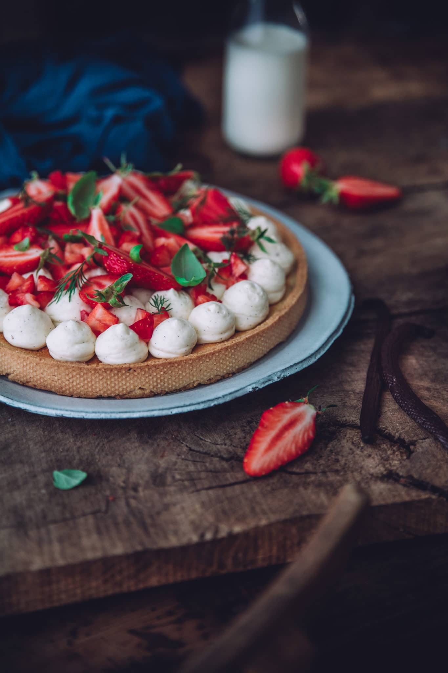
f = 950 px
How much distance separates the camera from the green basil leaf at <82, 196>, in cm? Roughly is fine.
The depth is 57 cm.
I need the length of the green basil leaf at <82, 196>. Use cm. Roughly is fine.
Looks like 3 cm.
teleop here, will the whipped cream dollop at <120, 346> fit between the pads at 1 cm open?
no
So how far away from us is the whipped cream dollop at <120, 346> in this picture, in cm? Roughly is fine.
48 cm from the camera.
